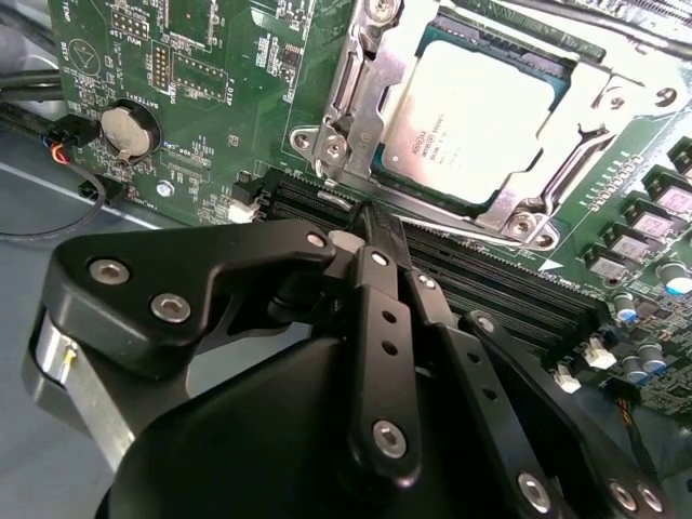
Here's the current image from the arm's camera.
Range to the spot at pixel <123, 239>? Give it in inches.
3.2
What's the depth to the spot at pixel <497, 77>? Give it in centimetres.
11.8
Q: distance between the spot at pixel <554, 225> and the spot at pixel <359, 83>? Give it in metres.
0.084
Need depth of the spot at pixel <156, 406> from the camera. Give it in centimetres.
6.8
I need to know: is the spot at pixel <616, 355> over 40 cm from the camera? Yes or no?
No.
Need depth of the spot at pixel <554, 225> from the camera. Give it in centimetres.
15.2
